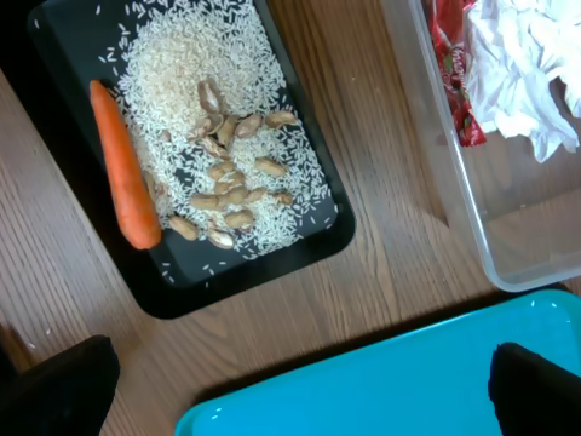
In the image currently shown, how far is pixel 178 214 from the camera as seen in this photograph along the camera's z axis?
0.334 metres

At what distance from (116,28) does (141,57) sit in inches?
1.04

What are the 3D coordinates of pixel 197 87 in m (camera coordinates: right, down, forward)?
(-0.072, -0.101, 0.308)

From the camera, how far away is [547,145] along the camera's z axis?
296 mm

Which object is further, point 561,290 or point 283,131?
point 561,290

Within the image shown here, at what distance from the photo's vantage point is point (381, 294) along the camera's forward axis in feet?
1.176

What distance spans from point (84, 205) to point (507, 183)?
0.351 metres

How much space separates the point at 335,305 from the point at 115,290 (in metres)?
0.200

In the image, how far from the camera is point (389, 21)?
0.300 m

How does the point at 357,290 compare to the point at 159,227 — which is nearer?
the point at 159,227

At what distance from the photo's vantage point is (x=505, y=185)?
33.2 cm

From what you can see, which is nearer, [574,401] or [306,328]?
[574,401]

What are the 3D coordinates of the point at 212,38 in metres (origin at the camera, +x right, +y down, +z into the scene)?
(-0.059, -0.136, 0.300)

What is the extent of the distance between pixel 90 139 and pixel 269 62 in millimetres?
156

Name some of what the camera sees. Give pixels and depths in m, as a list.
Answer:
- rice (195, 61): 0.303 m
- beige scraps (224, 182): 0.326 m
- carrot (124, 164): 0.308 m
- red wrapper (448, 61): 0.267 m
- black tray (55, 73): 0.308 m
- crumpled napkins (534, 61): 0.277 m

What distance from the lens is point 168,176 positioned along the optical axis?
0.325m

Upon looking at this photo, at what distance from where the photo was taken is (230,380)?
1.249 ft

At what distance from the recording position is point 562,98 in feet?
1.009
